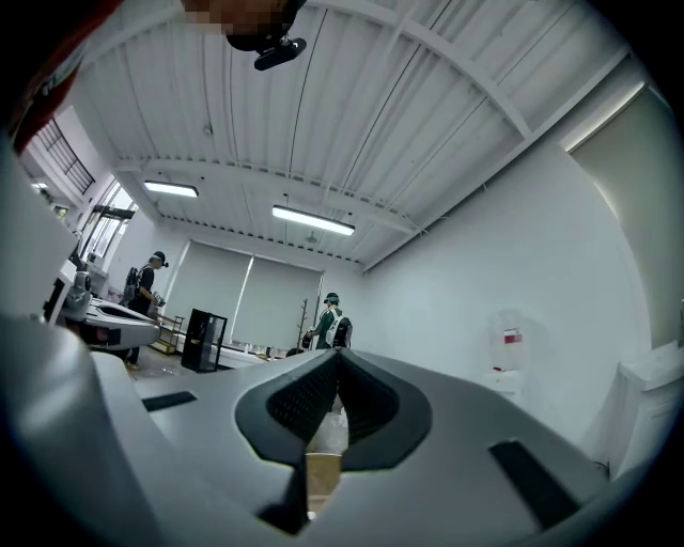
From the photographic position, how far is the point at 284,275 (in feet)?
11.841

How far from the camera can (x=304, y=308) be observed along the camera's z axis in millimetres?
3518

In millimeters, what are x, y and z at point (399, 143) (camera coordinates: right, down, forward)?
(605, -1307, 1346)

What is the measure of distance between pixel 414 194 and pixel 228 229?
383.6 centimetres

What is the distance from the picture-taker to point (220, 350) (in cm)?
257.6

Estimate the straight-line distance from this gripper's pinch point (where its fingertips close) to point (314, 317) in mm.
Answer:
3611

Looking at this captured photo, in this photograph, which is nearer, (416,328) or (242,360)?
(416,328)

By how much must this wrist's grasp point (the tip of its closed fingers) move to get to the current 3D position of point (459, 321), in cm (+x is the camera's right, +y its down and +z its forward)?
(131.0, 49.1, 139.0)

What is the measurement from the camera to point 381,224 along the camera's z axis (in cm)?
259.7

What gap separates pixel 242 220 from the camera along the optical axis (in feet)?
9.584

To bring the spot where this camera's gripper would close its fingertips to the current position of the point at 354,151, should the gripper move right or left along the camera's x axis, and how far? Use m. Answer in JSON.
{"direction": "right", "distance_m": 0.163}

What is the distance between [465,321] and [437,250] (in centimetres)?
101.1

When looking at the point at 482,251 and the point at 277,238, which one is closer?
the point at 482,251

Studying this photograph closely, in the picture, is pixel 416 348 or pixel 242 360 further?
pixel 242 360

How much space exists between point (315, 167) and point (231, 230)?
2.728 meters

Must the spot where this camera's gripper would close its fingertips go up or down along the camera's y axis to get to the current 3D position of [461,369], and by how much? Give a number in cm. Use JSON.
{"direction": "down", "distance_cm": 95.5}

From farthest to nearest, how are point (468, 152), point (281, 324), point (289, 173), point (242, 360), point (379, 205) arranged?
1. point (281, 324)
2. point (242, 360)
3. point (379, 205)
4. point (289, 173)
5. point (468, 152)

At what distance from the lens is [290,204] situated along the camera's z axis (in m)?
2.410

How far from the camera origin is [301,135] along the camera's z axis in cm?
138.3

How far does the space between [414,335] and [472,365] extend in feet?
3.018

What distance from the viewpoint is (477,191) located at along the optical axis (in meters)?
1.492

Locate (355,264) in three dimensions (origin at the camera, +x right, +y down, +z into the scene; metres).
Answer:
(0.384, -0.174, 4.011)

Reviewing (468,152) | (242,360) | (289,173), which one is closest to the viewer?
(468,152)

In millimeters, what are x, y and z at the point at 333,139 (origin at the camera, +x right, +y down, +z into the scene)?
(-62, -1378, 1412)

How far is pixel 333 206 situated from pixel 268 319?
8.854 feet

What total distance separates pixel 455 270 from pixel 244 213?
3525 millimetres

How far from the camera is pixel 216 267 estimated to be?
126.91 inches
